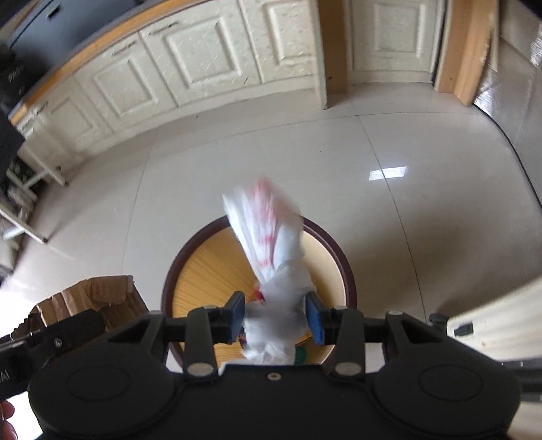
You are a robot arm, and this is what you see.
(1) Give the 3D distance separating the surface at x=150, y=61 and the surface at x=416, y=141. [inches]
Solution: 36.4 inches.
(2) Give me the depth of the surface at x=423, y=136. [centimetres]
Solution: 64.9 centimetres.
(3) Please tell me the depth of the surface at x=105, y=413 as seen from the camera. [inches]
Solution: 1.3 inches.
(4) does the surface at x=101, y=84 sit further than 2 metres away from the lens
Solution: No.
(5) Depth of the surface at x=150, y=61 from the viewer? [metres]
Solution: 0.645 metres.
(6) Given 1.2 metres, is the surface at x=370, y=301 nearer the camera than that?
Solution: Yes.
